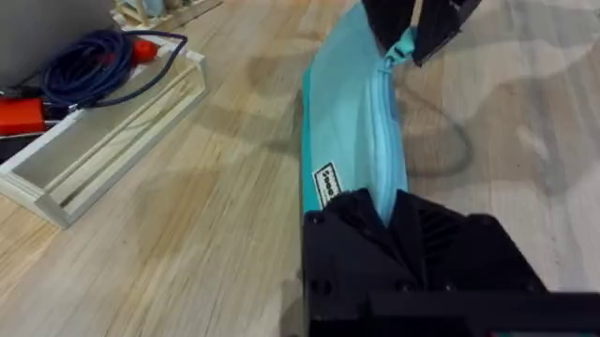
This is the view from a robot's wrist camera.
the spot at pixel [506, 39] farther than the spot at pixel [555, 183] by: 133 mm.
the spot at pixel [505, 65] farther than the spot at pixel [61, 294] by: 181 mm.
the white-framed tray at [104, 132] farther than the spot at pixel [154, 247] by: 40 mm.
